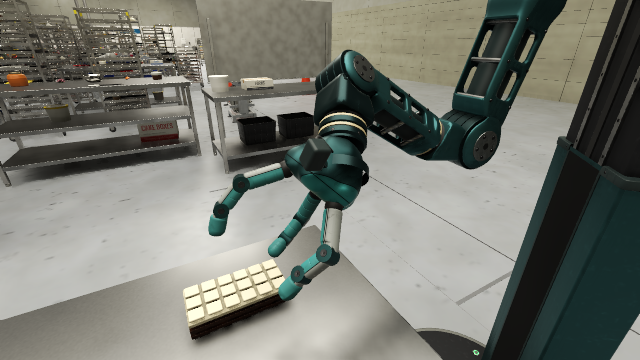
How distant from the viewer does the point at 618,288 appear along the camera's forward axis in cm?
49.6

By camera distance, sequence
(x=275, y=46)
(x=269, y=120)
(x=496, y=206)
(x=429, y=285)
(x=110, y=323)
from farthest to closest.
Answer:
(x=275, y=46) > (x=269, y=120) > (x=496, y=206) > (x=429, y=285) > (x=110, y=323)

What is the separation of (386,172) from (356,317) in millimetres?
2744

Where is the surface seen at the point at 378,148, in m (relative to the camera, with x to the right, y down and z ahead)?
(0.756, -0.407, 3.801)

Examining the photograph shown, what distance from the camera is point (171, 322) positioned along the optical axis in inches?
17.20

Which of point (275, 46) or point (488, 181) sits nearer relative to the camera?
point (488, 181)

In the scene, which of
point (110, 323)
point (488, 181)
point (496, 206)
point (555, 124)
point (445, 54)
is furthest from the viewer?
point (445, 54)

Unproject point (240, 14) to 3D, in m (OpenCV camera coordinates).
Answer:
(-0.973, -2.026, 3.600)

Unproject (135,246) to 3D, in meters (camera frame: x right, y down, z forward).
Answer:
(-1.238, 0.446, 1.974)

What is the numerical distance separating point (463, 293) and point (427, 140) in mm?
1475

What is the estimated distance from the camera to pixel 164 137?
3.49 meters

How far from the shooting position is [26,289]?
1.63 m

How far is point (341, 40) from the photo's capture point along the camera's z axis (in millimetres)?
13731

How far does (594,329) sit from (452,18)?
1015.8 cm

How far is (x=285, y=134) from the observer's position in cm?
354.1

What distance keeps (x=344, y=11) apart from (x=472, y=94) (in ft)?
47.84

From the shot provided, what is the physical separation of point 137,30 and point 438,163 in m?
27.65

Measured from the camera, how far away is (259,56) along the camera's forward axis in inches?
153.05

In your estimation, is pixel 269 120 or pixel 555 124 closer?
pixel 269 120

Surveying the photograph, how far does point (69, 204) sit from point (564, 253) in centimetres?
322.8

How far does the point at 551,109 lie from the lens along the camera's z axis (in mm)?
6006

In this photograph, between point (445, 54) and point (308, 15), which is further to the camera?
point (445, 54)

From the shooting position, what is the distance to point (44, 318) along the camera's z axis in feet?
1.46
